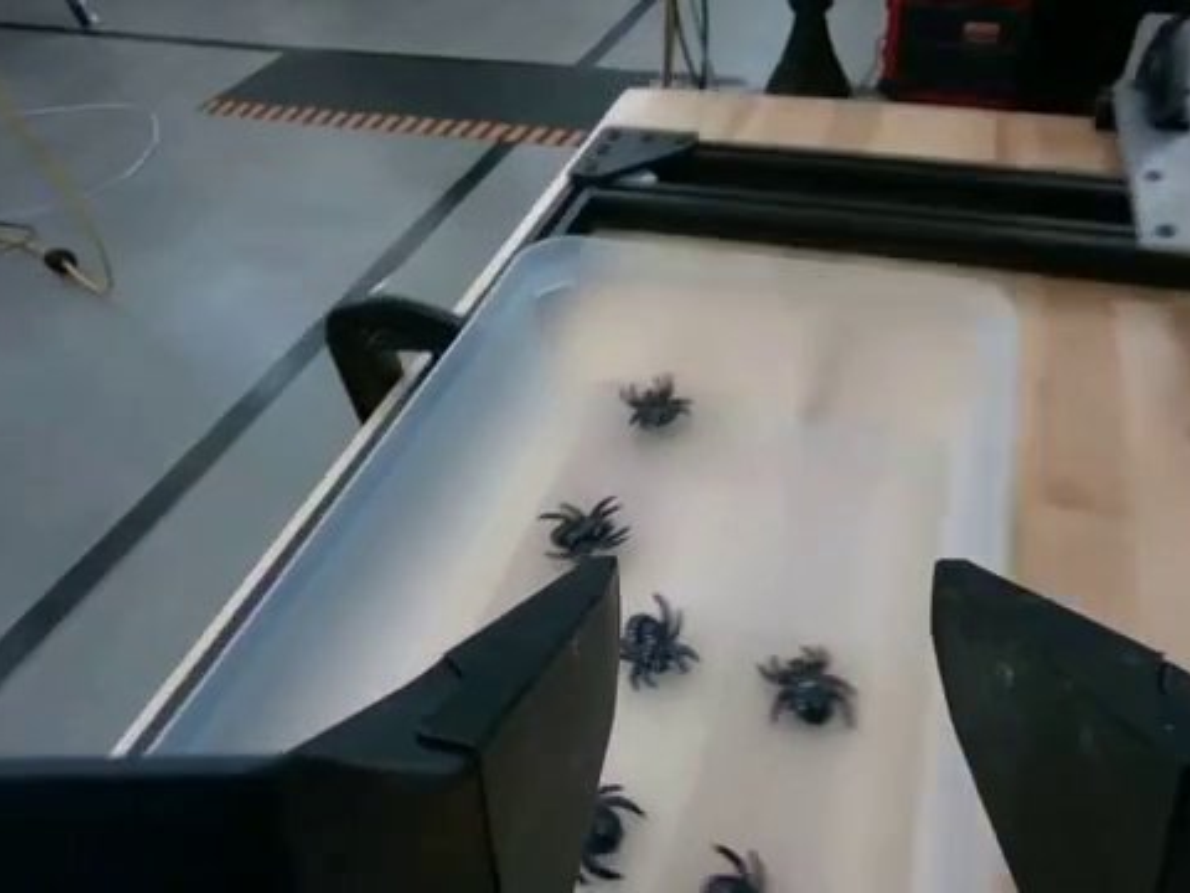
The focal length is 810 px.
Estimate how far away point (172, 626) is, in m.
1.286
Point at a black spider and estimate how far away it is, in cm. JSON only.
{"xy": [811, 693], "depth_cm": 24.8}
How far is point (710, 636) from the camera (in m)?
0.264
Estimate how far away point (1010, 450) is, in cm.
31.7
